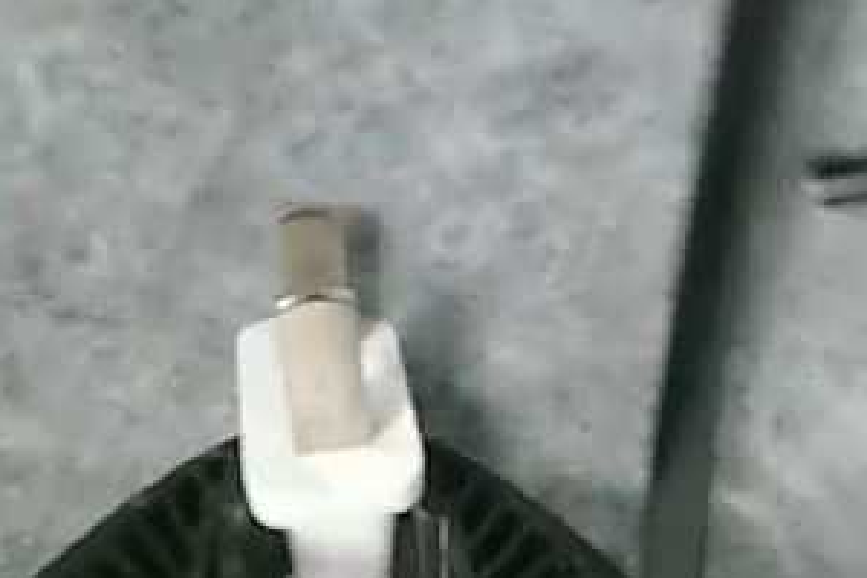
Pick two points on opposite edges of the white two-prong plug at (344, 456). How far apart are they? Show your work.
Physical size ≈ 1.6 cm
Edges: (240, 461), (422, 454)
Size in pixels = √((422 - 240)² + (461 - 454)²) = 182 px
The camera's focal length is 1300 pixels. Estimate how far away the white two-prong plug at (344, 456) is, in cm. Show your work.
Distance from the camera = focal length × physical size / size in pixels = 1300 × 1.6 / 182 = 11.4 cm
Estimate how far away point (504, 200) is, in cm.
11.2
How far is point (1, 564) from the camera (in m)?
0.14
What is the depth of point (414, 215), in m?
0.12
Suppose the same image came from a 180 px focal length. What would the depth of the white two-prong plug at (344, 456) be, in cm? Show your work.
Distance from the camera = focal length × physical size / size in pixels = 180 × 1.6 / 182 = 1.6 cm
